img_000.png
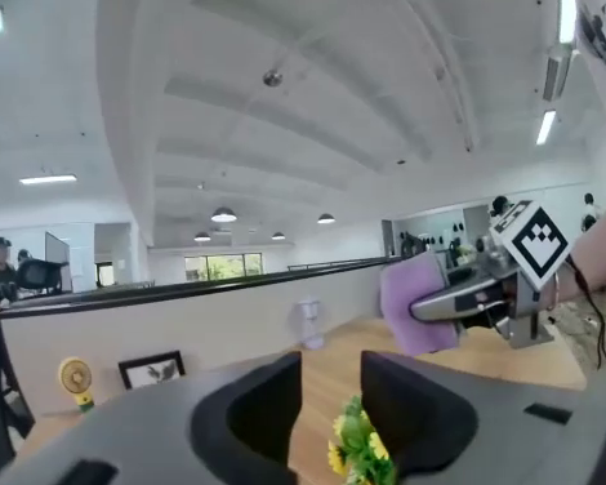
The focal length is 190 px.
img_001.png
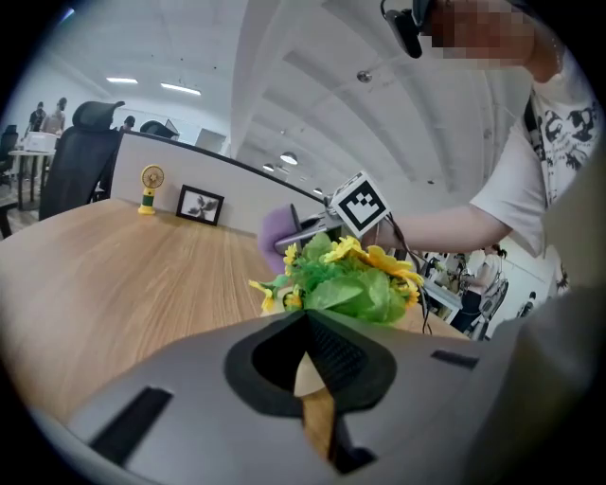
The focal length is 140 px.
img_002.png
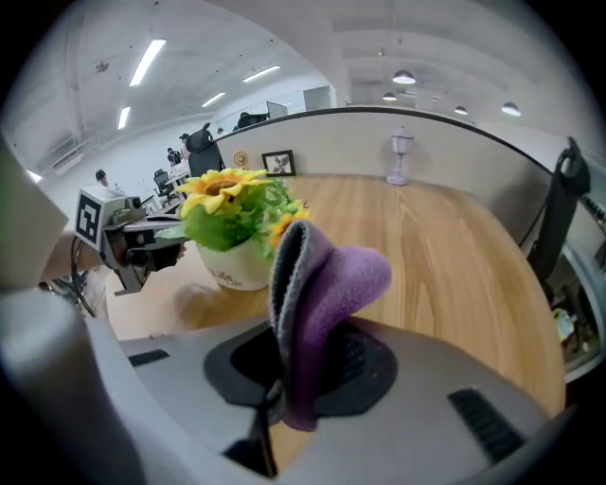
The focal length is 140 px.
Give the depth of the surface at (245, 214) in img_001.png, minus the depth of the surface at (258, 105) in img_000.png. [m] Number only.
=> -2.44
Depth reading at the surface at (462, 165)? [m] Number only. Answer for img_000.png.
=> 3.85
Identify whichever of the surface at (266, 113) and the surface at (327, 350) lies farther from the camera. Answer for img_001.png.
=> surface at (266, 113)
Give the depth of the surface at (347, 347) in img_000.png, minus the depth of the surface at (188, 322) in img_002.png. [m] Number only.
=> 0.40
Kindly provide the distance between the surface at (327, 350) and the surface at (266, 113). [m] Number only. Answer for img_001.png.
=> 5.28
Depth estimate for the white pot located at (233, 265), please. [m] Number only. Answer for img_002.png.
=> 0.16
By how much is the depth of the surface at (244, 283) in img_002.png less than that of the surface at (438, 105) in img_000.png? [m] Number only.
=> 2.46
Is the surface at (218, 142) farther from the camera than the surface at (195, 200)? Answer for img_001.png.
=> yes
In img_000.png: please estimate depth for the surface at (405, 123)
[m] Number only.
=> 3.36
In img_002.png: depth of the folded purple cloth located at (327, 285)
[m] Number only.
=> 0.07
